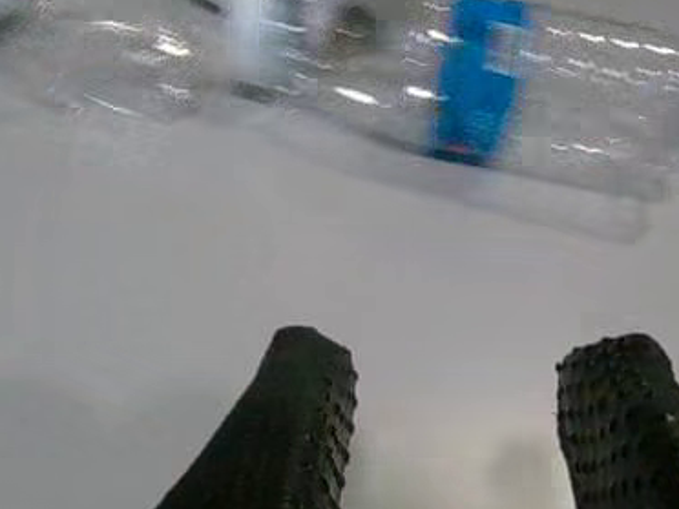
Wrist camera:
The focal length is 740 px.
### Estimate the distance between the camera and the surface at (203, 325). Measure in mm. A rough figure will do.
171 millimeters.

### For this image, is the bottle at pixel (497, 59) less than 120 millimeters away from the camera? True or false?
False.

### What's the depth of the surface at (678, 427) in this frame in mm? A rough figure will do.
72 millimeters.

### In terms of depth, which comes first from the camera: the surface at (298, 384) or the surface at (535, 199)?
The surface at (298, 384).

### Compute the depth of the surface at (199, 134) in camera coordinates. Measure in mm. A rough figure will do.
232 millimeters.

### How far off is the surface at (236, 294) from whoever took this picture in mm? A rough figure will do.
180 millimeters.

